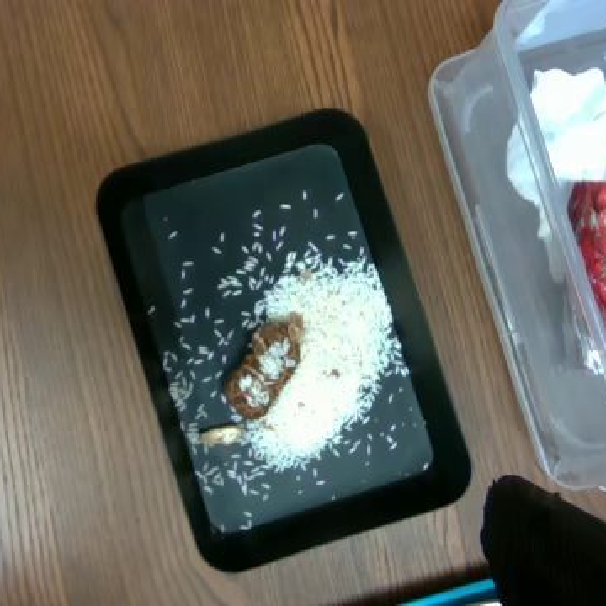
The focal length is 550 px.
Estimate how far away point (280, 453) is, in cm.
38.7
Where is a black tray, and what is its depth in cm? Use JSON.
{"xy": [187, 196], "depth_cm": 39.7}
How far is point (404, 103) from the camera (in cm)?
40.6
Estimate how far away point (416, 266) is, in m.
0.399
